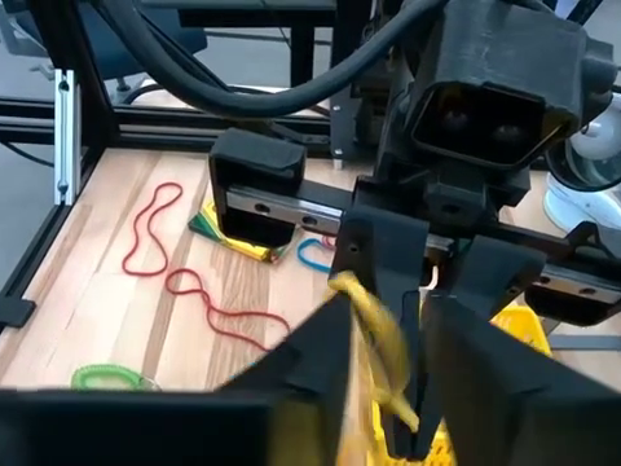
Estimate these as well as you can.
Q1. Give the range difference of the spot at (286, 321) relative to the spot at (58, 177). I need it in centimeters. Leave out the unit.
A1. -9.9

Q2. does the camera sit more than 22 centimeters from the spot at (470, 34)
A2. Nope.

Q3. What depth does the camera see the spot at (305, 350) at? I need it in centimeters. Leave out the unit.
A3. 7.2

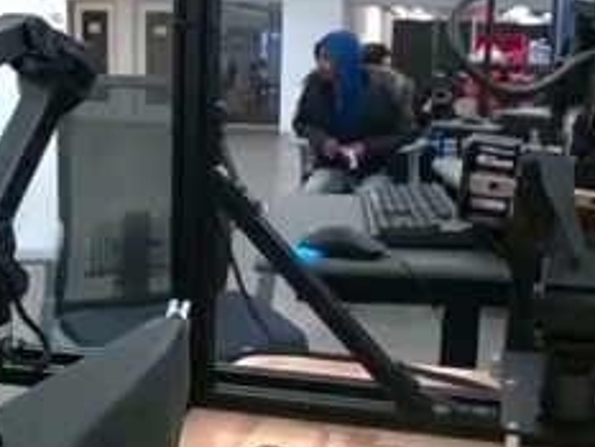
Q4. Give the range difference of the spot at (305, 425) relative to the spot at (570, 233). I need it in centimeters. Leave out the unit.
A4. 34.1

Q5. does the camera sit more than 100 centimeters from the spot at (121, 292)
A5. Yep.

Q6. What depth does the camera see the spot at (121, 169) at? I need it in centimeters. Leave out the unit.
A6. 220.5

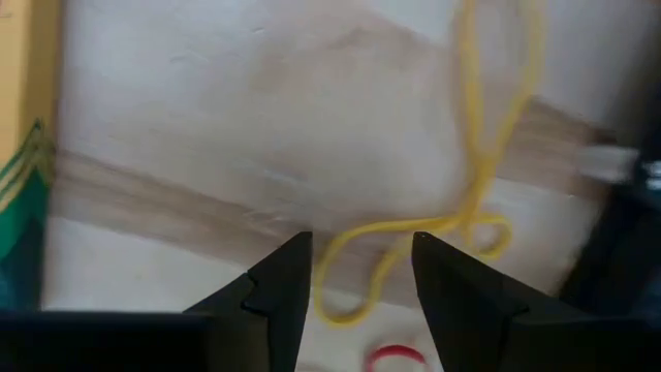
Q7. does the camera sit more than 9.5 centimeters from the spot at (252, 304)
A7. Nope.

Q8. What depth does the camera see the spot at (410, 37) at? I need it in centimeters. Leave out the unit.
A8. 10.0

